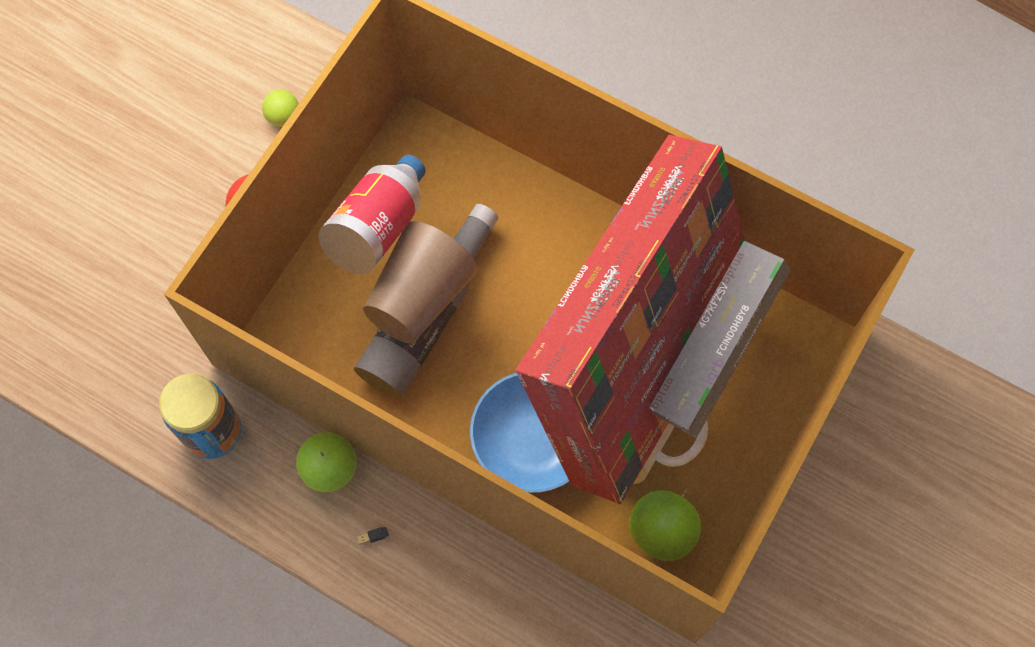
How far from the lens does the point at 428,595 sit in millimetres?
1461

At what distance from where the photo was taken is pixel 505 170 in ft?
5.316

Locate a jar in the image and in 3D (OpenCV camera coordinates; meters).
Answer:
(200,416), at (-0.318, 0.093, 1.407)

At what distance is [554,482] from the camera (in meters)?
1.474

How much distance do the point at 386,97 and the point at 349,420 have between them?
16.28 inches

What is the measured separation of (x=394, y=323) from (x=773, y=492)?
0.412 metres

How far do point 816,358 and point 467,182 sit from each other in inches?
17.36

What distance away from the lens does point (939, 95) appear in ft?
8.107

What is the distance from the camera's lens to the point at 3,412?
7.504 feet

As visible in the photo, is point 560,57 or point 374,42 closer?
point 374,42

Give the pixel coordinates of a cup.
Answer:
(418, 281)

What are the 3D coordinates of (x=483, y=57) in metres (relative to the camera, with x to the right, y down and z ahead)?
(-0.036, -0.278, 1.467)

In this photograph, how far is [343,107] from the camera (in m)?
1.500

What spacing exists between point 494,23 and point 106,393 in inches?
48.64

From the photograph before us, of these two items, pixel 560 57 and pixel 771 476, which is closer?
pixel 771 476

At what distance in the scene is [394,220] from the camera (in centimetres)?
141.2

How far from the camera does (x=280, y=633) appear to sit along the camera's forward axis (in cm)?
216.6

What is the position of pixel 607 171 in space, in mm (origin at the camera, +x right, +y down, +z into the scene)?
(99, -168, 1545)
